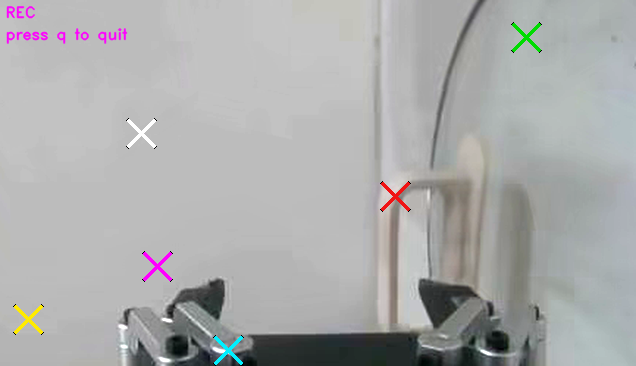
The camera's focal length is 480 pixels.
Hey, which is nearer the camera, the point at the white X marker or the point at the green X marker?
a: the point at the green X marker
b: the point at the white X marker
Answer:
a
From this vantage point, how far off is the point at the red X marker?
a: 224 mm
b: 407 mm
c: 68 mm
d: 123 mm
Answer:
a
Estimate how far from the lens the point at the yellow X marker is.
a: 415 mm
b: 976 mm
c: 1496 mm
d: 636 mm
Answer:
d
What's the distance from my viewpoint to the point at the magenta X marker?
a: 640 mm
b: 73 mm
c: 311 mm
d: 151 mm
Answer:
a
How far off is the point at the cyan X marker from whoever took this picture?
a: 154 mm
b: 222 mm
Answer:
a
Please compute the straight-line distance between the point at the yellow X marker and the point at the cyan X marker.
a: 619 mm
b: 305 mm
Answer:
a
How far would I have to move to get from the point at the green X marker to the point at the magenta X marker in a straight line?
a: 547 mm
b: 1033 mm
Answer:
a
